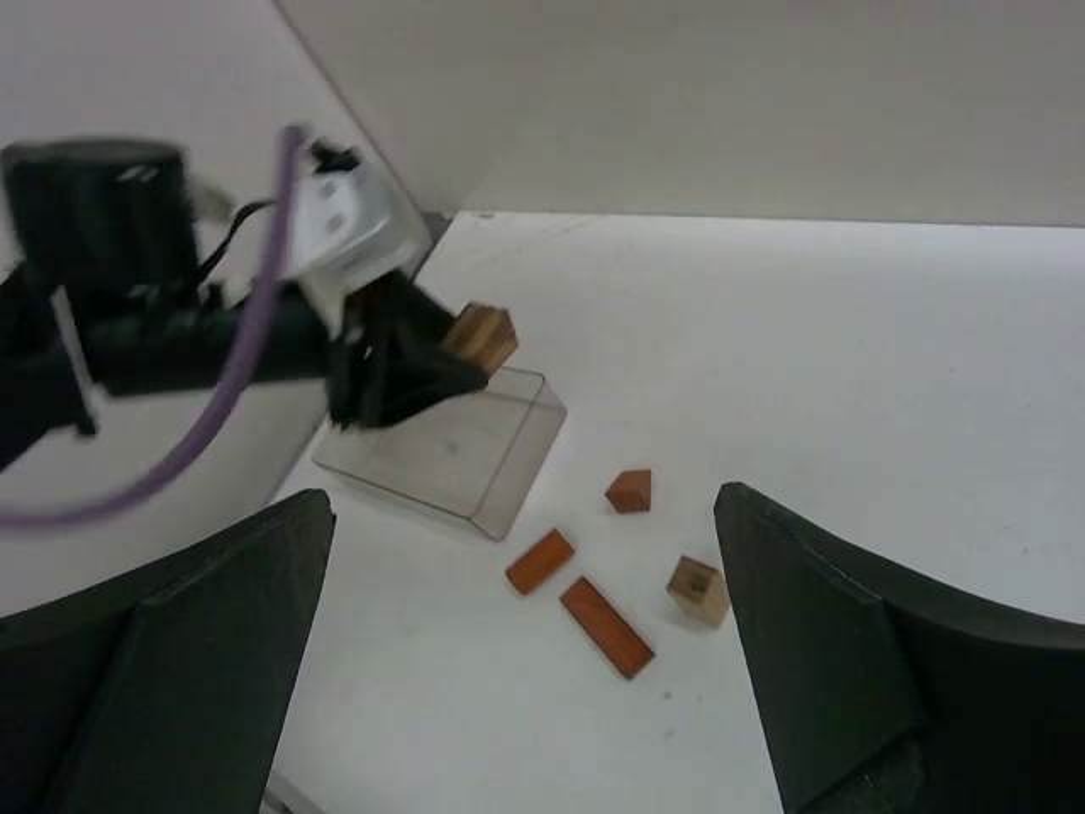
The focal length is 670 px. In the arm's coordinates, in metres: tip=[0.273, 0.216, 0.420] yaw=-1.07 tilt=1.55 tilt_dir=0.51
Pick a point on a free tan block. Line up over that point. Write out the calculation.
Free tan block: at (619, 643)
Where the gripper would land: (778, 788)
Gap right in the picture ≈ -0.098 m
Gap up in the picture ≈ 0.107 m
Picture right, in the arm's axes = (cos(yaw), sin(yaw)) = (cos(-1.07), sin(-1.07)) = (0.480, -0.877)
Picture up, in the arm's axes = (-sin(yaw), cos(yaw)) = (0.877, 0.480)
Move = gap right × picture right + gap up × picture up = -0.098 × (0.480, -0.877) + 0.107 × (0.877, 0.480) = (0.047, 0.137) m
Goal = tip + move = (0.273, 0.216) + (0.047, 0.137) = (0.320, 0.353) m
Length of the move = √(0.047² + 0.137²) = 0.145 m
Lined up before moving (within 0.02 m)? 0.145 ≥ 0.02, so no
